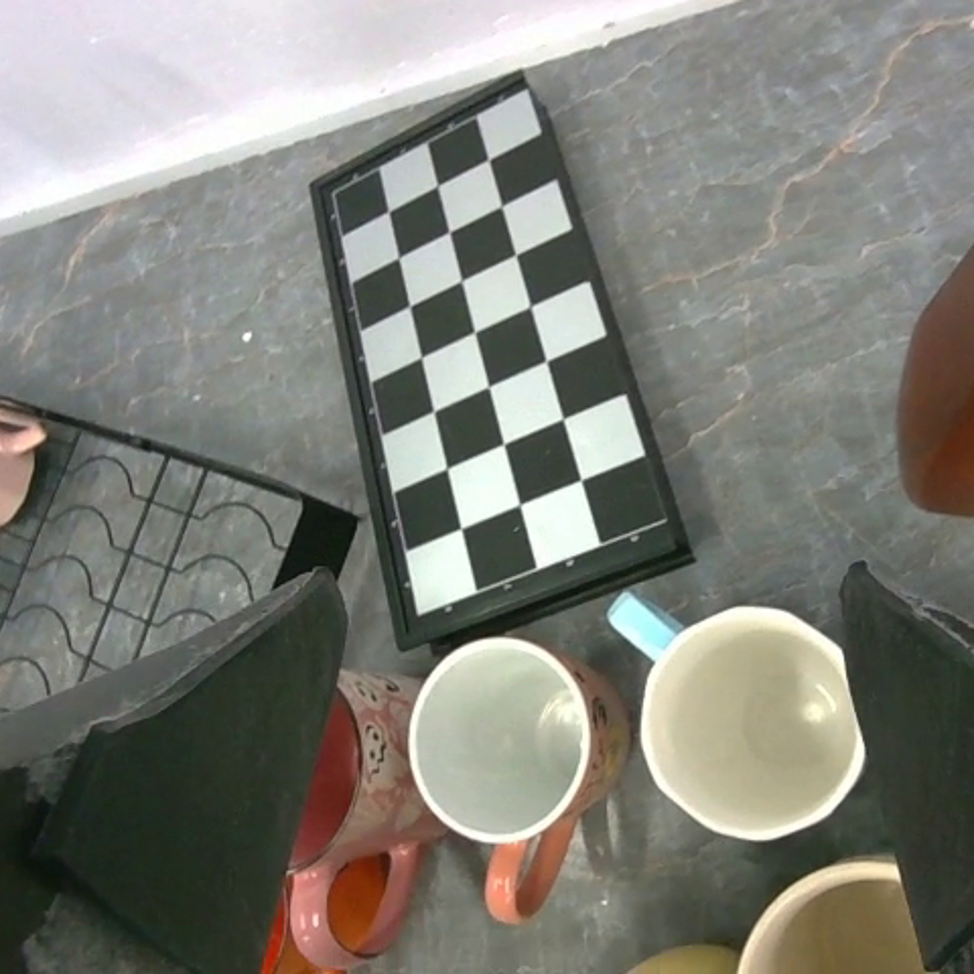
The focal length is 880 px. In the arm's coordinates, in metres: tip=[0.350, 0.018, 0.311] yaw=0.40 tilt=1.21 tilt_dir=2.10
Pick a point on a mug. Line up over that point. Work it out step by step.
Mug: at (749, 729)
Where the gripper would land: (788, 688)
Offset right in the image ≈ -0.016 m
Offset up in the image ≈ -0.015 m
Image right, in the arm's axes = (cos(yaw), sin(yaw)) = (cos(0.40), sin(0.40)) = (0.921, 0.389)
Image up, in the arm's axes = (-sin(yaw), cos(yaw)) = (-0.389, 0.921)
Move = offset right * image right + offset up * image up = -0.016 * (0.921, 0.389) + (-0.015) * (-0.389, 0.921) = (-0.009, -0.020) m
Goal = tip + move = (0.350, 0.018) + (-0.009, -0.020) = (0.341, -0.002) m
Distance to move = sqrt((-0.009)^2 + (-0.020)^2) = 0.022 m
Already lined up (within 0.02 m)? 0.022 >= 0.02, so no
